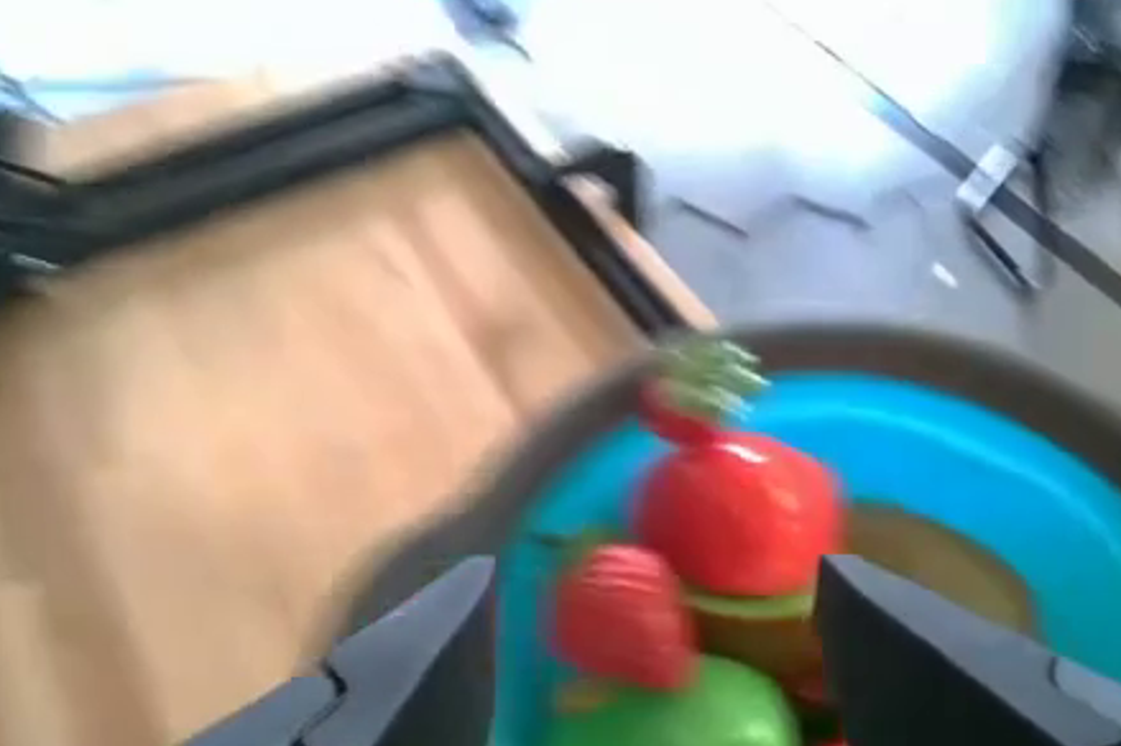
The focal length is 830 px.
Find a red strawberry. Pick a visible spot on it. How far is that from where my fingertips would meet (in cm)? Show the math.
Where the fingertips would meet: at (674, 582), depth ≈ 10.9 cm
Red strawberry: at (624, 637), depth ≈ 18.0 cm
Ahead = object depth − fingertip depth = 18.0 − 10.9 = 7.1 cm
Right of the fingertips ≈ -0.4 cm
Down from the fingertips ≈ 2.4 cm
Total distance = √(ahead² + right² + down²) = √(7.1² + (-0.4)² + 2.4²) = 7.5 cm
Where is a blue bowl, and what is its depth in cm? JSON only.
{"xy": [925, 453], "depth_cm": 23.9}
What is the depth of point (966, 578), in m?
0.217
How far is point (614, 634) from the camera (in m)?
0.181
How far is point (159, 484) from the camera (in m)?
0.454
